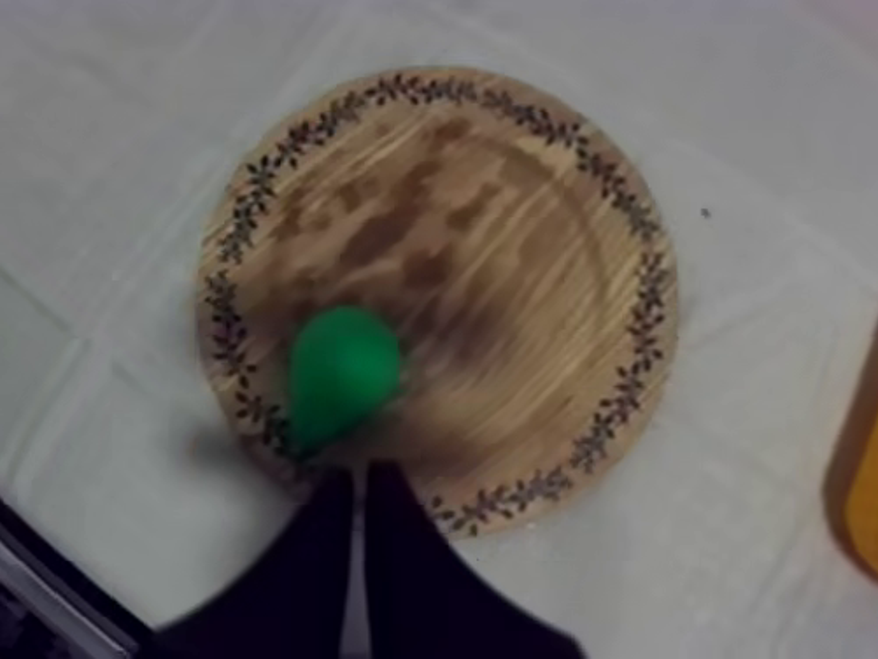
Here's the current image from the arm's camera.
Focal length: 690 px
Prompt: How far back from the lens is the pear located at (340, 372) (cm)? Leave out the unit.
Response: 36.6

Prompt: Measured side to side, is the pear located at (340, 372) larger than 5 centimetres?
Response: yes

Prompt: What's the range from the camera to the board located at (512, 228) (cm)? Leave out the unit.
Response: 42.8

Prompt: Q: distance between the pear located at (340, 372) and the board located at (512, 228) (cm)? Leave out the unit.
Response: 15.0

